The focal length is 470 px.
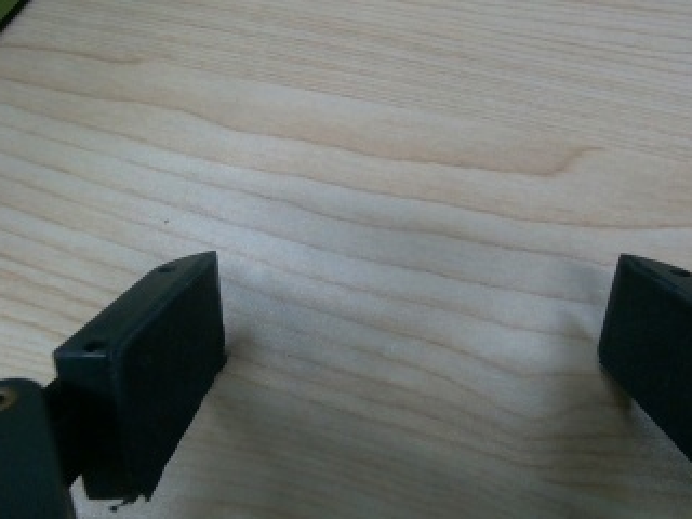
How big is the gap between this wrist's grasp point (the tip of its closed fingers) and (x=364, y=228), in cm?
1.7

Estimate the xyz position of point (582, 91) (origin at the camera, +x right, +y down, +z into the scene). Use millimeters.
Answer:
(68, -48, 132)

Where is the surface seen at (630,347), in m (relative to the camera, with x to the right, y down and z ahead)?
(0.050, 0.015, 0.080)

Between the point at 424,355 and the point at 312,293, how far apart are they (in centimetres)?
2.9

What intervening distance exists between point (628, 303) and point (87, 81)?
0.505 ft

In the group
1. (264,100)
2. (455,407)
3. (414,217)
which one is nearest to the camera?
(455,407)

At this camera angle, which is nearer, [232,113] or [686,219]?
[686,219]

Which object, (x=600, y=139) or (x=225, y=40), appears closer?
(x=600, y=139)

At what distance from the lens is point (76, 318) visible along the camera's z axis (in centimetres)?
10.7

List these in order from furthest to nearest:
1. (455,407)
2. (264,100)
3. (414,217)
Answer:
(264,100), (414,217), (455,407)

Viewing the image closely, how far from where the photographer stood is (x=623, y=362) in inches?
3.24

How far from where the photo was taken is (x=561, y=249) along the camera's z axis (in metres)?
0.109

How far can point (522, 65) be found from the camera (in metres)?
0.138

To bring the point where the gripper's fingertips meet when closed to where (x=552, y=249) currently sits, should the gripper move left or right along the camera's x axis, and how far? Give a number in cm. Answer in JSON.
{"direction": "right", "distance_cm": 3.6}

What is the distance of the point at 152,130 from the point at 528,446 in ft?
0.401

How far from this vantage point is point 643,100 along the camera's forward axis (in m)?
0.130

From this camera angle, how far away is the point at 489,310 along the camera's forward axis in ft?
0.338

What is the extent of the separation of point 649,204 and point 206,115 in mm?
120

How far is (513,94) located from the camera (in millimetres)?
133

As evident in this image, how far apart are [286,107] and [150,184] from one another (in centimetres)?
4.3

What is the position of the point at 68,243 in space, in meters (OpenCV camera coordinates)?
(-0.067, -0.004, 0.116)

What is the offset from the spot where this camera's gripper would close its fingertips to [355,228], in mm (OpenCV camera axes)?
(-11, -14, 3)

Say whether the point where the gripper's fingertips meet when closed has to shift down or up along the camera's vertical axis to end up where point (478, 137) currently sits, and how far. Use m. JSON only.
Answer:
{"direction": "up", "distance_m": 0.040}

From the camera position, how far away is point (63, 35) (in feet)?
0.500

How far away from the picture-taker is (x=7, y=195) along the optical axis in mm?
124

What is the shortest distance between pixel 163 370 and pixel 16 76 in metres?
0.126
